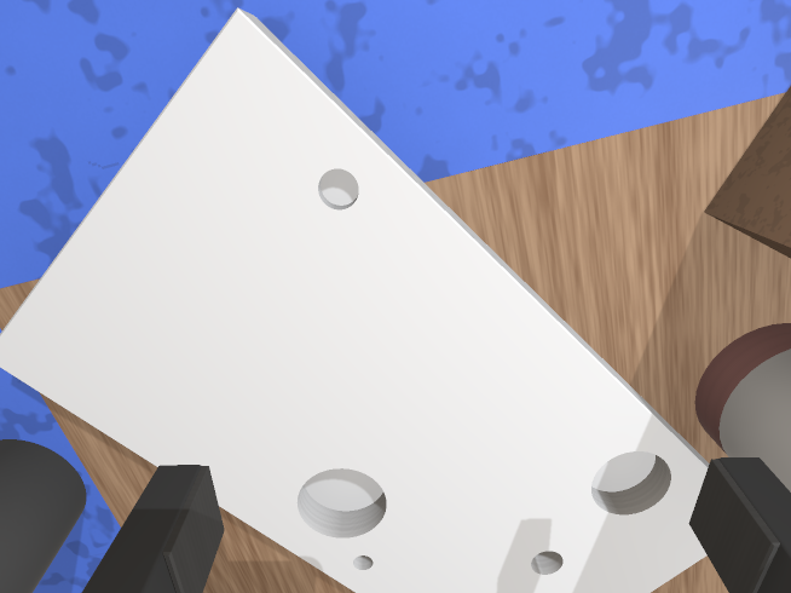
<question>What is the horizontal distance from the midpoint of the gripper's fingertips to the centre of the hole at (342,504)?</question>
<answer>about 0.060 m</answer>
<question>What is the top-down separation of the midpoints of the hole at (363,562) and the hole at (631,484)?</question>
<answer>about 0.093 m</answer>
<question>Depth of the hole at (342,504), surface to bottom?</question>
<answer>about 0.013 m</answer>
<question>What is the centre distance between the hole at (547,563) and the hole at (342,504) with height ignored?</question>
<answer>about 0.075 m</answer>
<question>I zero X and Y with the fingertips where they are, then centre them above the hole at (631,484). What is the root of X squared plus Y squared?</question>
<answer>about 0.079 m</answer>
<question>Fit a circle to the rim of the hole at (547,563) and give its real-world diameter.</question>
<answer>about 0.011 m</answer>
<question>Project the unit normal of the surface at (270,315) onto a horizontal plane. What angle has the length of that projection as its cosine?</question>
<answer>about 90°</answer>
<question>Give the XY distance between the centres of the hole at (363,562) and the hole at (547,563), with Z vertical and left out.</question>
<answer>about 0.064 m</answer>
